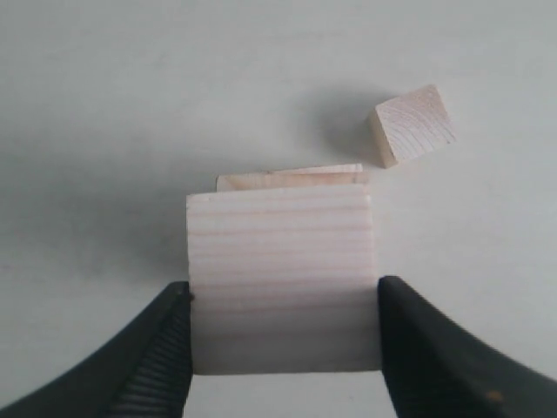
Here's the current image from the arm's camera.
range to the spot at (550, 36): 29.7 cm
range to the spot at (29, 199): 32.5 cm
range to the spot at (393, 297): 10.1 cm
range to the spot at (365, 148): 30.5 cm
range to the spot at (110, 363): 7.9 cm
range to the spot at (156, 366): 7.7 cm
